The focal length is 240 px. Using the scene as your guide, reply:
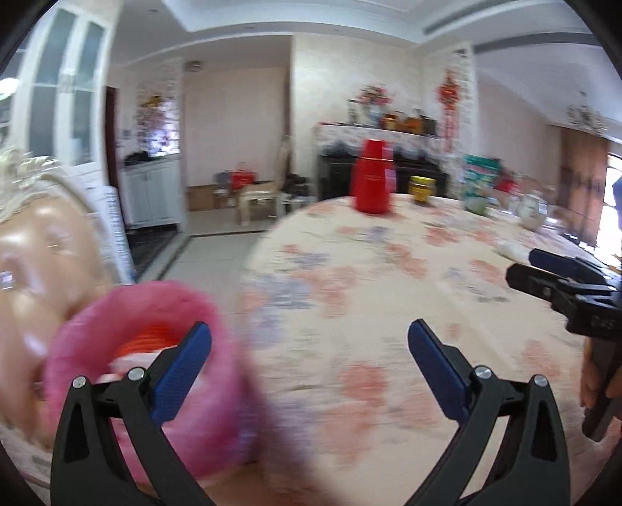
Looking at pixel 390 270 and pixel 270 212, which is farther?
pixel 270 212

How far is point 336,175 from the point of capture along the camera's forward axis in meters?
2.289

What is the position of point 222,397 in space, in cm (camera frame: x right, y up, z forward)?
(-6.9, -11.0, 15.5)

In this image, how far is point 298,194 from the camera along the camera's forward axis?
2.471m

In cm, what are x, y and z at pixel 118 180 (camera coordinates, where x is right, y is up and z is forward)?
(-244.3, 97.3, 221.3)

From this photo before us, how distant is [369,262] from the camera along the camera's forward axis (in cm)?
42.8

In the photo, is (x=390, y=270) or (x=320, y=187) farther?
(x=320, y=187)

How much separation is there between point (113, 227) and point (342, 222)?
1.759 meters

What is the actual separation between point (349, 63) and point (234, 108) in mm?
2072

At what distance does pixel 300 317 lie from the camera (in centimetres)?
29.4

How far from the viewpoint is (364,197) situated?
0.717 metres

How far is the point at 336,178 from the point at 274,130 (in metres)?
2.001

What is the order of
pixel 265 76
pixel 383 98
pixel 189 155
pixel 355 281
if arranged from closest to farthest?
pixel 355 281 → pixel 383 98 → pixel 265 76 → pixel 189 155

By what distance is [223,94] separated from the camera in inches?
124.06

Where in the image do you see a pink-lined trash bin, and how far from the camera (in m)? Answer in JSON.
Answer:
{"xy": [156, 307], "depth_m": 0.275}

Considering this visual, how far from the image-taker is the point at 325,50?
2070 millimetres

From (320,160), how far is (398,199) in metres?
1.674

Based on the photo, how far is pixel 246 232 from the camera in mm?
2783
